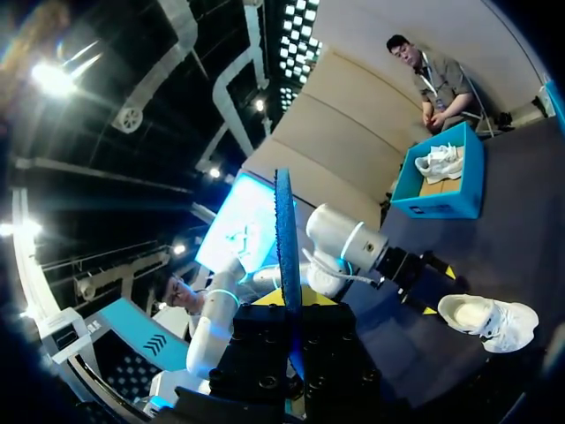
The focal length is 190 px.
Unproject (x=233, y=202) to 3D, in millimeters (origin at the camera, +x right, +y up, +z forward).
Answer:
(-614, 143, 1785)

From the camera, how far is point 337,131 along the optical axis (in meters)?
2.244

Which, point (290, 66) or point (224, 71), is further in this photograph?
point (290, 66)

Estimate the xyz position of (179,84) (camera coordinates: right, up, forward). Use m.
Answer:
(-2.706, 3.110, 2.889)

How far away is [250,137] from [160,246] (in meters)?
5.143

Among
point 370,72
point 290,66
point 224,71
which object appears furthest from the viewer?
point 290,66

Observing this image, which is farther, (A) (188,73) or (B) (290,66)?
(B) (290,66)

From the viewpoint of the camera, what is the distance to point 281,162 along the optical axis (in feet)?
6.922

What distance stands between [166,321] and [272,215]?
2379mm

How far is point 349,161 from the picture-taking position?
230.1 centimetres

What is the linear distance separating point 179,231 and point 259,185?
5.748 m

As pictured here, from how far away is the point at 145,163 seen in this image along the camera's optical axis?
3536 millimetres

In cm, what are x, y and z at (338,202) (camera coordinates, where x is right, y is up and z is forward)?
(50.6, 16.7, 212.6)

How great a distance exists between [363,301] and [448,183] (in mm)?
634

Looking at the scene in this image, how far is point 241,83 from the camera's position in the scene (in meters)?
4.218

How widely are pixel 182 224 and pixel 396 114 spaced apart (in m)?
7.057

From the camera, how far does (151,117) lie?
290.5 cm

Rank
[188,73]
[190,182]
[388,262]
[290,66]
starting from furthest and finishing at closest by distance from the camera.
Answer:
1. [190,182]
2. [290,66]
3. [188,73]
4. [388,262]

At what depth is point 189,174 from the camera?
5260mm

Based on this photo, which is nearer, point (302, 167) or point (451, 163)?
point (451, 163)

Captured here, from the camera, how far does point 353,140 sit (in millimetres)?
2261

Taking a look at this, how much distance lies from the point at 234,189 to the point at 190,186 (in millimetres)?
4870

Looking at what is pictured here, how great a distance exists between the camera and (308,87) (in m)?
2.119
